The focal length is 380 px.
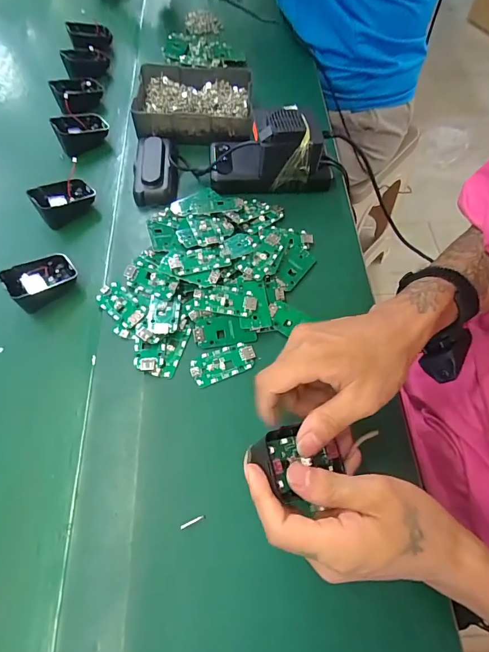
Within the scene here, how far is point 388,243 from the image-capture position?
123.0 centimetres

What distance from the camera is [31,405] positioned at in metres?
0.387

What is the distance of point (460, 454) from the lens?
0.391 meters

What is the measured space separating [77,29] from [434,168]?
4.658 feet

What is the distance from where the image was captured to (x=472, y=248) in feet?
1.218

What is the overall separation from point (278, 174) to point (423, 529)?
0.392 meters

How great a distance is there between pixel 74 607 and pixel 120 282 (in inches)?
11.25

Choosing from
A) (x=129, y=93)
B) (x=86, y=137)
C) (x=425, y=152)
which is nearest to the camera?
(x=86, y=137)

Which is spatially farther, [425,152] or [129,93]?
[425,152]

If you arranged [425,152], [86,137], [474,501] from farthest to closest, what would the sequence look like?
[425,152]
[86,137]
[474,501]

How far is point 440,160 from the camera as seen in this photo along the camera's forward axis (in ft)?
5.088

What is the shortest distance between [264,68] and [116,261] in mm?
473

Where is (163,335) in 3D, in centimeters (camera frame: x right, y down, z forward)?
(-8.1, 0.9, 37.4)

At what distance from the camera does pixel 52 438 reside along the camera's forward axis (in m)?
0.359

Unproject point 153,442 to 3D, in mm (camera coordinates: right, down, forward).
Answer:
(-83, 106, 343)

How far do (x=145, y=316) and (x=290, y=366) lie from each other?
0.599 ft

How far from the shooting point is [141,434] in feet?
1.124

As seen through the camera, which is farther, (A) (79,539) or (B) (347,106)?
(B) (347,106)

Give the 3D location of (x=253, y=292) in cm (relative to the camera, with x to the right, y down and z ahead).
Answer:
(0.9, -3.5, 39.6)

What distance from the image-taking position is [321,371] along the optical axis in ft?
0.864

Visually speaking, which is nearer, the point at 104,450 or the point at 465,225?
the point at 104,450

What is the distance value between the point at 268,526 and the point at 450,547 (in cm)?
11.1

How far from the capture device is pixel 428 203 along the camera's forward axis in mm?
1581
